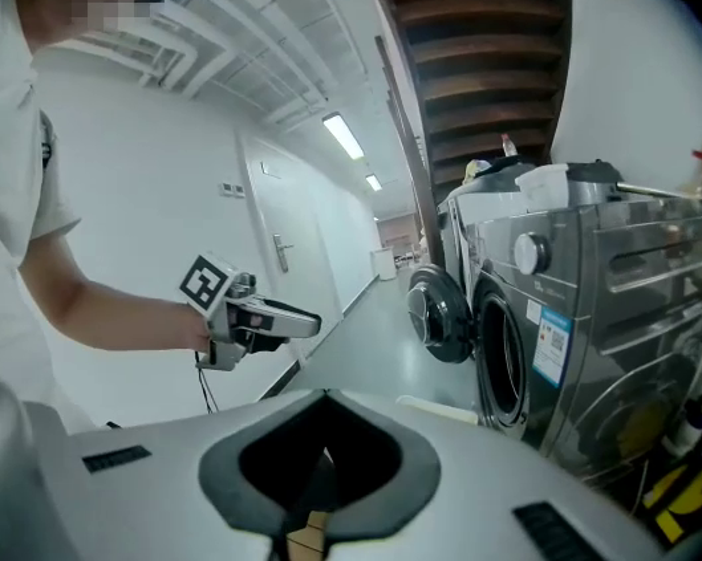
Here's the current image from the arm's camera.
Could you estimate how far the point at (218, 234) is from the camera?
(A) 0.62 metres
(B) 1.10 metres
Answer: (B)
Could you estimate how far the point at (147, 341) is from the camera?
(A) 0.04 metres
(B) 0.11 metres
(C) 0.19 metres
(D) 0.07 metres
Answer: (C)
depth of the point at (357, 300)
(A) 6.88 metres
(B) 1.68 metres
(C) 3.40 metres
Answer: (C)
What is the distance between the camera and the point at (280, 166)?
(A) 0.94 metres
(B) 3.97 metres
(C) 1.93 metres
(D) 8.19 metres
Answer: (C)
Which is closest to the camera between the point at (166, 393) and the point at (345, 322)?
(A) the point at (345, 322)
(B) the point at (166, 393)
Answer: (B)
